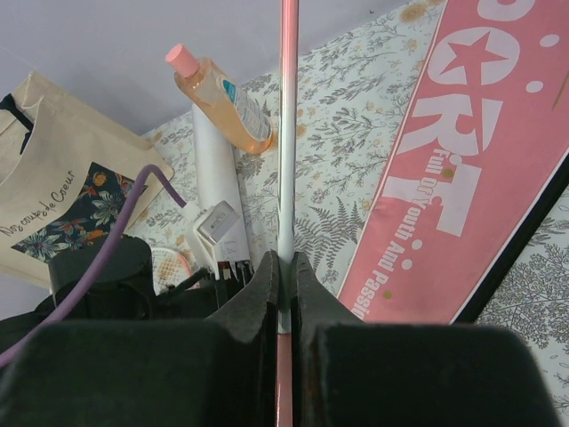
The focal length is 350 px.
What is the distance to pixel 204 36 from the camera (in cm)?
61.9

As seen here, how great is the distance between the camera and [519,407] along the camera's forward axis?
0.095ft

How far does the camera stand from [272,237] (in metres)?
0.506

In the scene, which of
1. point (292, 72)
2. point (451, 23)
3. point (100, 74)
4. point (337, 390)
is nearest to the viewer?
point (337, 390)

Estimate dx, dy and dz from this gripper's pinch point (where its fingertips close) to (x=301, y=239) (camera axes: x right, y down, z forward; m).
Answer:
(0.021, 0.011, 0.328)

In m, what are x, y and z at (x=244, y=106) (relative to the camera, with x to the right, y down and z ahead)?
(-0.066, -0.169, 0.529)

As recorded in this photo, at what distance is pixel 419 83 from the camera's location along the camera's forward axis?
0.458 m

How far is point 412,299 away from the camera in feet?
1.163

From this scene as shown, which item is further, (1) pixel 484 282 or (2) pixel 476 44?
(2) pixel 476 44

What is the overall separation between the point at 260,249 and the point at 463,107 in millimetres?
320

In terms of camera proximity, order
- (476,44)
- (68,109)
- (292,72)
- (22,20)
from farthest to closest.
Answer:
1. (22,20)
2. (68,109)
3. (476,44)
4. (292,72)

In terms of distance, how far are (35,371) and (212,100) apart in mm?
497

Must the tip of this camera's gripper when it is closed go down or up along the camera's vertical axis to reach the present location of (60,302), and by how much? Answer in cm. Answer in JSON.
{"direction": "down", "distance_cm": 3.8}

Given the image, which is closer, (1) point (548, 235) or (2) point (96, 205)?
(1) point (548, 235)

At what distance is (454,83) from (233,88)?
0.980 ft

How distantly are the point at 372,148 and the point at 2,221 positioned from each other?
58.4 centimetres

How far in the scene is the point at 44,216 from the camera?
56.2 cm

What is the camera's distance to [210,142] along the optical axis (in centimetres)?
58.0

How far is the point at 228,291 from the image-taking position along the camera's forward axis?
326 millimetres

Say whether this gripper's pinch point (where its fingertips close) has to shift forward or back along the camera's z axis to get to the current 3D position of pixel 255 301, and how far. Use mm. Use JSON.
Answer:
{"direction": "back", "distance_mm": 57}

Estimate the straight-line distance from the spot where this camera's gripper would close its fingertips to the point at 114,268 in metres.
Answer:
0.160

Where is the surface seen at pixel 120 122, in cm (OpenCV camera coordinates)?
(-39.0, -22.1, 80.4)

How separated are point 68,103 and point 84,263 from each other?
42.4 centimetres

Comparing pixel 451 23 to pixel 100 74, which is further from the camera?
pixel 100 74

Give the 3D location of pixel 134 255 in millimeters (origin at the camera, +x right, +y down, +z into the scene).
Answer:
(-116, 29, 262)

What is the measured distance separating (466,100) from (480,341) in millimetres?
448

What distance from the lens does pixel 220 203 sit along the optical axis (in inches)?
13.35
